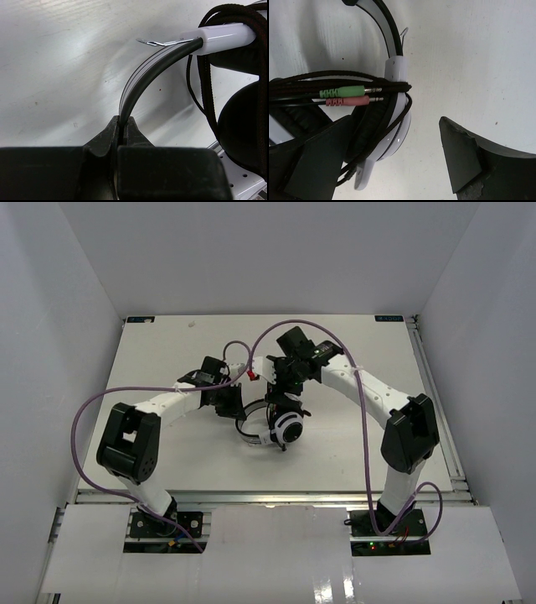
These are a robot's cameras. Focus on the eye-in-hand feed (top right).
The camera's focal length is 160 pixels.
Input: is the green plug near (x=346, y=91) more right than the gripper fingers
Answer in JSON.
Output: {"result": false}
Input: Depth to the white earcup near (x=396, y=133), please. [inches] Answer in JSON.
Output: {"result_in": 6}
